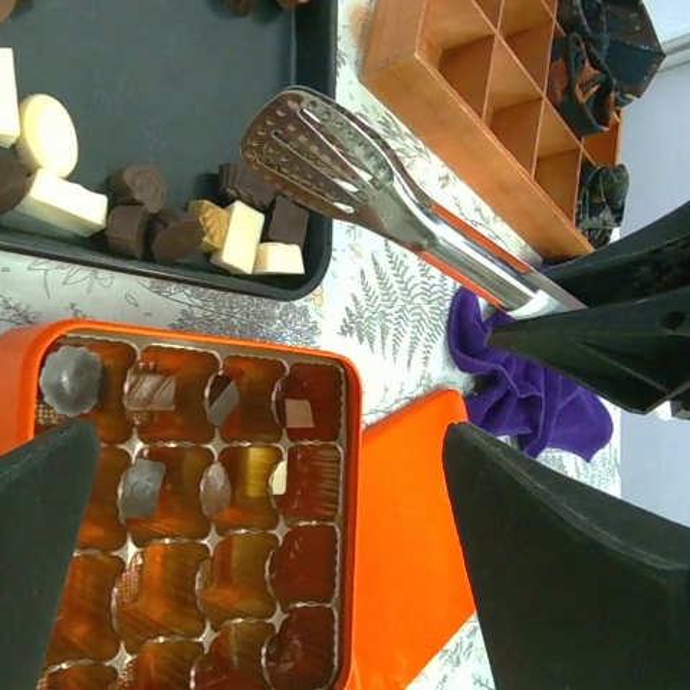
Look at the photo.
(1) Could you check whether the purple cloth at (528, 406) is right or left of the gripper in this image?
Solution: right
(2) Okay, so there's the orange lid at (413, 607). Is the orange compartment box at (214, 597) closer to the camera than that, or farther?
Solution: closer
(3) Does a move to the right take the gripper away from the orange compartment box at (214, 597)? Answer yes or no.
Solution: yes
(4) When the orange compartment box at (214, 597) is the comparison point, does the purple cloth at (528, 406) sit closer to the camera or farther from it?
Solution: farther
